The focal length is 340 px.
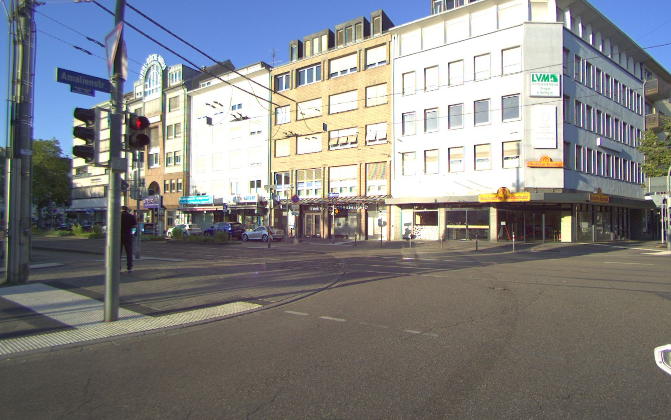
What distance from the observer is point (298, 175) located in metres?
33.0

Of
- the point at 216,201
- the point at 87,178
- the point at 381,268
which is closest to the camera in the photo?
the point at 381,268

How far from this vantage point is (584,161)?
25476mm

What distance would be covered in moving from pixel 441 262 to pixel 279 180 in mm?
25138

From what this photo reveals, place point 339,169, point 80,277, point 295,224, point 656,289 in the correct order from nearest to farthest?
point 656,289 < point 80,277 < point 339,169 < point 295,224

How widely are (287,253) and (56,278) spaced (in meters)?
7.63

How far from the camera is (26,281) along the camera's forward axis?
7.47 m

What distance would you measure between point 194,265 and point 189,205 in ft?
105

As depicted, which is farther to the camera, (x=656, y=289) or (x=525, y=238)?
(x=525, y=238)

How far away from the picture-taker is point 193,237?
22.6 m

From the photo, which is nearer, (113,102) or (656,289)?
(113,102)

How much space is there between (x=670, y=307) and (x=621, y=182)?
30.7m

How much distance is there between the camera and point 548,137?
22580 mm

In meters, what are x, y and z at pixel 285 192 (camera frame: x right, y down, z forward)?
(-5.19, -1.89, 33.87)

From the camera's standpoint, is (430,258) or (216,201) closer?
(430,258)

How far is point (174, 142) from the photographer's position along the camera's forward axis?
139 feet

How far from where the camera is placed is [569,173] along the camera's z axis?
78.0 ft

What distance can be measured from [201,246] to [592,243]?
73.8 ft

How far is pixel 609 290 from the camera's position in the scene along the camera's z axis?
275 inches

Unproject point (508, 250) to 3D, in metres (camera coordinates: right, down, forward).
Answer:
(8.20, 1.76, 16.55)

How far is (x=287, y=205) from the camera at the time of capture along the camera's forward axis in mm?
33328

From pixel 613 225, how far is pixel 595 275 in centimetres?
2504

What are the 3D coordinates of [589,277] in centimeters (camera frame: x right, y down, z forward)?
(631, 155, 863)
